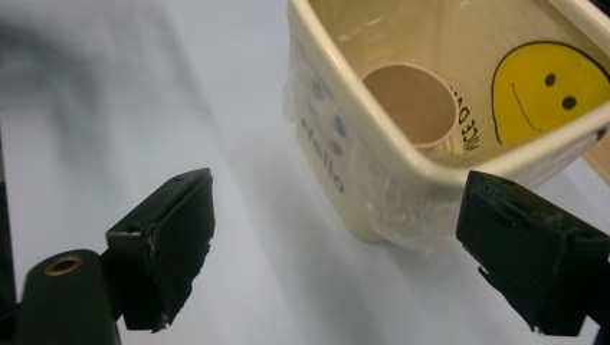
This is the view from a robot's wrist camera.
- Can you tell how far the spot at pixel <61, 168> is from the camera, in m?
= 0.272
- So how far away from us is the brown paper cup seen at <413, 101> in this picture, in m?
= 0.248
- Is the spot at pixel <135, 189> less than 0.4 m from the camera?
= Yes
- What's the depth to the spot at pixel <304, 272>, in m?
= 0.250
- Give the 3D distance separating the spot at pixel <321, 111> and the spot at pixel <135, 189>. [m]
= 0.179
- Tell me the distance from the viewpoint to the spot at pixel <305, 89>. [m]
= 0.212
